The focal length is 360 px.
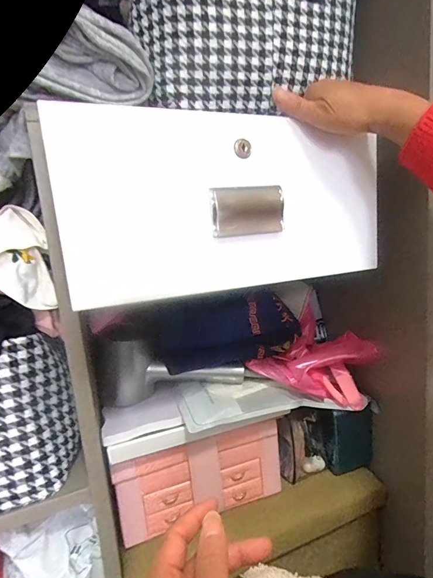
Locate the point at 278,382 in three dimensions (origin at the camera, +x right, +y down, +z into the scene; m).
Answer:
(0.100, 0.141, 0.531)

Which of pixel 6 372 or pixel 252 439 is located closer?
pixel 6 372

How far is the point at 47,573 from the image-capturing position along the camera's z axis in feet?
1.493

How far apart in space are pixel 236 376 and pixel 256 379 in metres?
0.032

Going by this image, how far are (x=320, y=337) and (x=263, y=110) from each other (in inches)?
15.95

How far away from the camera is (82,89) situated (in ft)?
1.257

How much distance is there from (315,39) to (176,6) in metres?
0.168

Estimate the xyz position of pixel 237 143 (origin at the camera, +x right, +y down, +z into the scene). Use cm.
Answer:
(2.5, -14.8, 36.2)

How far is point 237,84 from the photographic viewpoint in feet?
1.389

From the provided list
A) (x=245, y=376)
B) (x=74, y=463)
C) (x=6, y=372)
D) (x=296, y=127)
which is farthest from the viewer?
(x=245, y=376)

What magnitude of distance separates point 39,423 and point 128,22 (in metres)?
0.477

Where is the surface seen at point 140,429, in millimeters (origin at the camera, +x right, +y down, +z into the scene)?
(-91, 181, 480)

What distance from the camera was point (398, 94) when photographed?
322 mm

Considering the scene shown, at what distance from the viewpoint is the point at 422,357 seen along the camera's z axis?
1.647ft

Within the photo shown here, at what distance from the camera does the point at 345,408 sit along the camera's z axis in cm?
53.2

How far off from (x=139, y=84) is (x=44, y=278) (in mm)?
240

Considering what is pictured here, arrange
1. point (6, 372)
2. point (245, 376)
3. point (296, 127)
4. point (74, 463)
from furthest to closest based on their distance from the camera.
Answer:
point (245, 376) → point (74, 463) → point (6, 372) → point (296, 127)

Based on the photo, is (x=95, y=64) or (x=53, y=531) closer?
(x=95, y=64)

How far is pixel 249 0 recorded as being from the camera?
0.403 meters

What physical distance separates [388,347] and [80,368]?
0.456 metres

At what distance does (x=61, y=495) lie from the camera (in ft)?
1.490

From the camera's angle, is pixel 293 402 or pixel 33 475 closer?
pixel 33 475

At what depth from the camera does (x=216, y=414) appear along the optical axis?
477mm
